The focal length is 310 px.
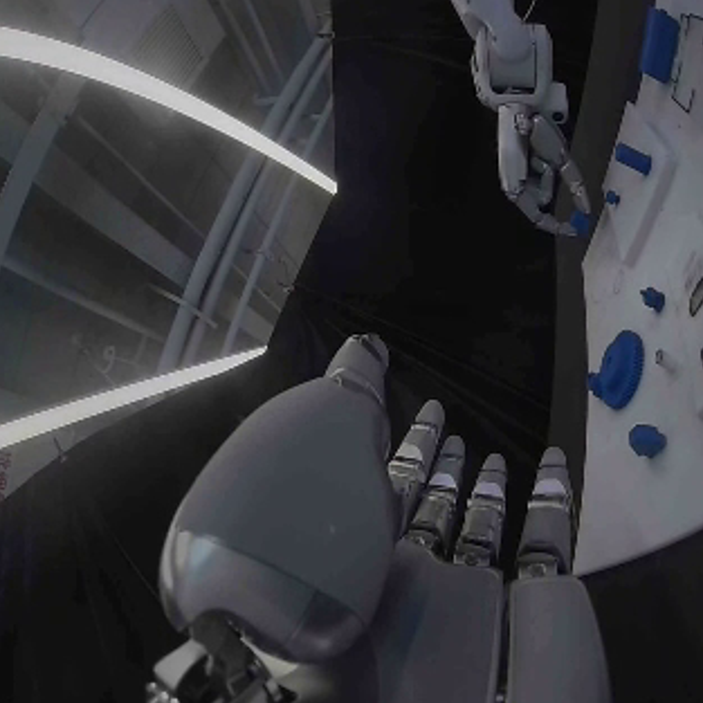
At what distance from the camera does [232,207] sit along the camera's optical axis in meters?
2.11

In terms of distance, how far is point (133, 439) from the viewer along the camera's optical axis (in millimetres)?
827

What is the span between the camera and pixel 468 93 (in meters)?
0.85

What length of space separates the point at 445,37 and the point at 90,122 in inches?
79.50

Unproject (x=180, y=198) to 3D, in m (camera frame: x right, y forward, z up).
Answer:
(-1.296, 2.026, 0.942)

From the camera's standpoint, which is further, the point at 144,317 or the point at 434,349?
the point at 144,317

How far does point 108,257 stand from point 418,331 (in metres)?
2.00

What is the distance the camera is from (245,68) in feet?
6.66

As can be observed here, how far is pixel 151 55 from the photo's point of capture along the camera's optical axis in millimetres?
1401

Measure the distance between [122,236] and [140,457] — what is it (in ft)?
4.51

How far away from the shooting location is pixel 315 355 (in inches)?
48.53

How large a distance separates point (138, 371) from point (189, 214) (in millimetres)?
1066

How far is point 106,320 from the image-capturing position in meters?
1.80

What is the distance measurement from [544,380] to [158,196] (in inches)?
96.54

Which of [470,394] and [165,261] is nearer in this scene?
[470,394]

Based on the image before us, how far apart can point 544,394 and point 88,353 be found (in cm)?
272.6

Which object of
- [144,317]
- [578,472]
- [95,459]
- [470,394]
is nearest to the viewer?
[578,472]

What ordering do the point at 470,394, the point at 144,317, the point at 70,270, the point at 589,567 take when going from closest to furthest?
the point at 589,567, the point at 470,394, the point at 70,270, the point at 144,317

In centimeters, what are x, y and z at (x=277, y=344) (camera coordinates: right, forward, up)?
(-32.0, 130.5, 2.4)

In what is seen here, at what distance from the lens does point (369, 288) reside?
53.75 inches

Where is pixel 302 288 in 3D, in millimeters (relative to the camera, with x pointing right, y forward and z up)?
(-235, 1446, 241)

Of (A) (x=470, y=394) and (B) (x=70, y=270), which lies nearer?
(A) (x=470, y=394)

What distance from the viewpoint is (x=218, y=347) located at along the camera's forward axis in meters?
2.35
